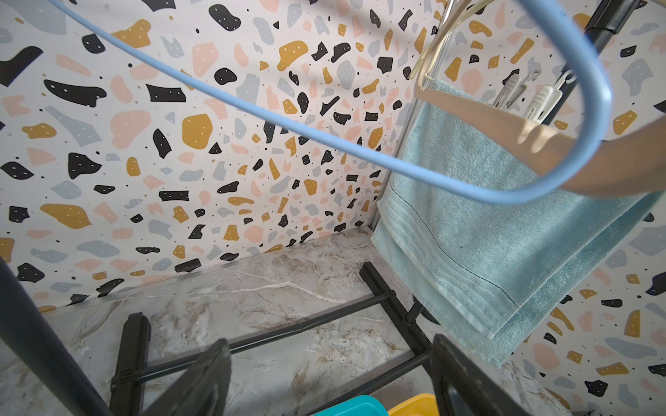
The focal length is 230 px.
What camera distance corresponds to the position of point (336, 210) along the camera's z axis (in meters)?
0.815

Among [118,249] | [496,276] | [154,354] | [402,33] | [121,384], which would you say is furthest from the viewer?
[402,33]

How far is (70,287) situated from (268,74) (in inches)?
21.79

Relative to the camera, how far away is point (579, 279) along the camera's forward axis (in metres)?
0.255

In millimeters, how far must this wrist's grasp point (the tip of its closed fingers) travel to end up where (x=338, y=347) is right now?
478

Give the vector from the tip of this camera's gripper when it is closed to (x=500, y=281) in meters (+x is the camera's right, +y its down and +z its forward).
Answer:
(0.233, 0.033, 0.222)

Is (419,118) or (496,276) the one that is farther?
(419,118)

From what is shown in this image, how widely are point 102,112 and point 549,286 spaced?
2.163 ft

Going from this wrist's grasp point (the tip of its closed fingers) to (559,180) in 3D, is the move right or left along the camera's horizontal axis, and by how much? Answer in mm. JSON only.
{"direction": "right", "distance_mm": 75}

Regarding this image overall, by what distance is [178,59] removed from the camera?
37.9 cm

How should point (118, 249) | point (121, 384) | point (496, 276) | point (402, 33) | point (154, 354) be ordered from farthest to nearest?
point (402, 33)
point (118, 249)
point (154, 354)
point (121, 384)
point (496, 276)

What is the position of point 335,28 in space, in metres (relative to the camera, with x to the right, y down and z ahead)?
(0.014, -0.377, 0.498)

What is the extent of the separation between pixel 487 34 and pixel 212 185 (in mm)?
771

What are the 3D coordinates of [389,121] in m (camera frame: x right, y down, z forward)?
(0.192, -0.280, 0.737)

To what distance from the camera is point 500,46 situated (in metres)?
0.585

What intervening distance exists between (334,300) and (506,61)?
28.23 inches

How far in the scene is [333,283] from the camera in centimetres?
66.2

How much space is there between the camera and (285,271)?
65.1cm

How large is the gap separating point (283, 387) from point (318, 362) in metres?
0.082

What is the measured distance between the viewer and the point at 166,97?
0.395 meters

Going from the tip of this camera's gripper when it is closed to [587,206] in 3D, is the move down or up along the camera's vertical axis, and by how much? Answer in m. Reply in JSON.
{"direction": "up", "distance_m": 0.060}

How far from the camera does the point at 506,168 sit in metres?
0.295

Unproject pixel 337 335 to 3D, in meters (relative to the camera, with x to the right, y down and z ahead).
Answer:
(0.020, 0.258, 0.539)

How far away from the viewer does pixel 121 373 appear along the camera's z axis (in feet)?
1.196

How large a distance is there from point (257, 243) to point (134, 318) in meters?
0.312

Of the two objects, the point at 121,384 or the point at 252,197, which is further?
the point at 252,197

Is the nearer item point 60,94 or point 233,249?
point 60,94
